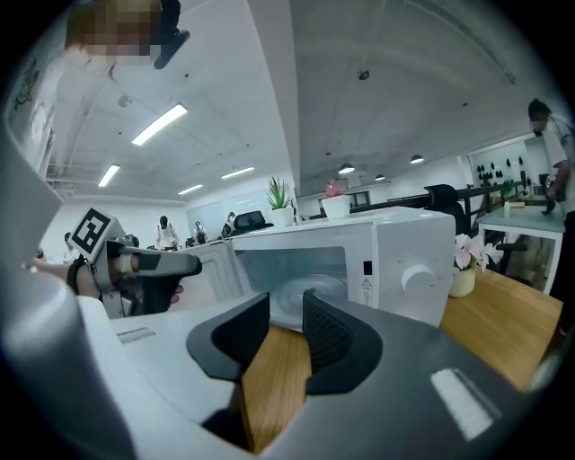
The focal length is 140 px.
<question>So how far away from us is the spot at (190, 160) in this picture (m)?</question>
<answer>3.47</answer>
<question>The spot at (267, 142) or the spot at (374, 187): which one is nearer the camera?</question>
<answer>spot at (267, 142)</answer>
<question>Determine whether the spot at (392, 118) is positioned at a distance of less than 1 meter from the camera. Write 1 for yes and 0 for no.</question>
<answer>0</answer>
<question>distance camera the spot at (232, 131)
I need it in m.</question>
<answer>2.95</answer>
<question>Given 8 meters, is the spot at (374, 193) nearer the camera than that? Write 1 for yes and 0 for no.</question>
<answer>1</answer>
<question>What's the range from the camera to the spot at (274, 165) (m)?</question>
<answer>5.10</answer>
